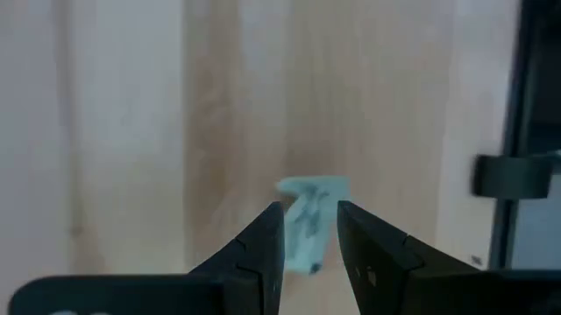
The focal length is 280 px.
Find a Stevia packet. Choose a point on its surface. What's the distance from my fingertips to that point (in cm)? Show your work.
Where the fingertips would meet: at (309, 210), depth ≈ 11.0 cm
Stevia packet: at (308, 218), depth ≈ 13.3 cm
Ahead = object depth − fingertip depth = 13.3 − 11.0 = 2.3 cm
Right of the fingertips ≈ 0.2 cm
Down from the fingertips ≈ 0.8 cm
Straight-line distance = √(ahead² + right² + down²) = √(2.3² + 0.2² + 0.8²) = 2.4 cm
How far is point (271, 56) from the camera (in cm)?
12.7
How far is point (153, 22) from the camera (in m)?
0.114
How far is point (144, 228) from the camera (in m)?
0.123
